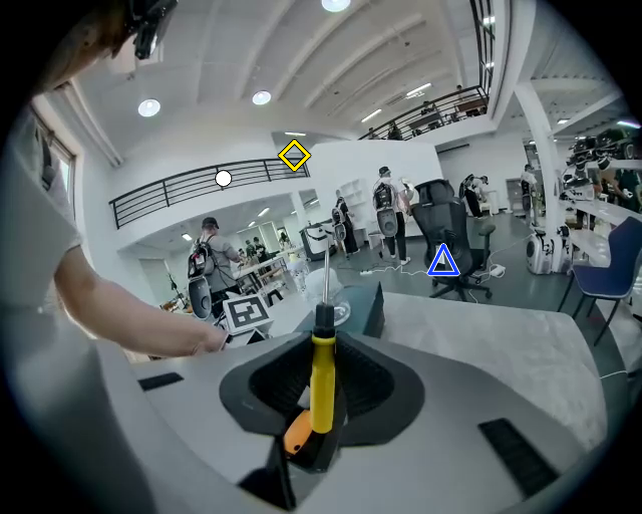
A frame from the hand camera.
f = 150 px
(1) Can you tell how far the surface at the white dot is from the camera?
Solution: That's 3.49 m.
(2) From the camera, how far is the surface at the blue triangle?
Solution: Looks like 1.07 m.
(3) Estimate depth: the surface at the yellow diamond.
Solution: The camera is 4.97 m from the surface at the yellow diamond.
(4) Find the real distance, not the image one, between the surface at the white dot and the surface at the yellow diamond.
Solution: Best guess: 2.78 m.
